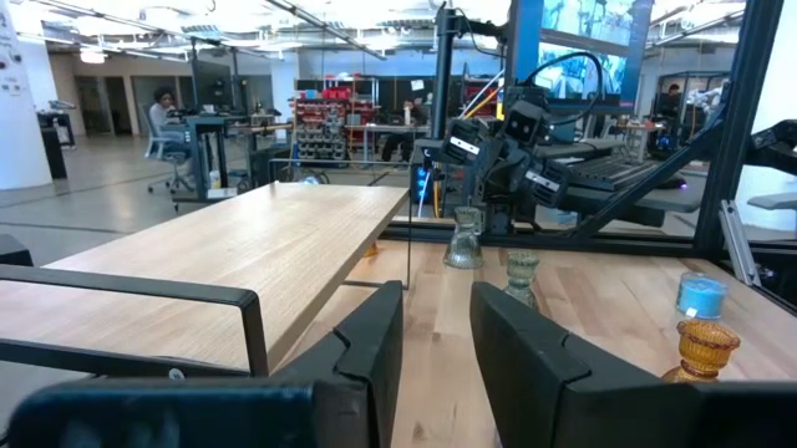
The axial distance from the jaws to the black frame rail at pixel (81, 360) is 0.051 metres.
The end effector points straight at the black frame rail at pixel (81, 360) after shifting 0.154 metres left and 0.062 metres down.
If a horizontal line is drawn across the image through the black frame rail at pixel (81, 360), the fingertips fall above it.
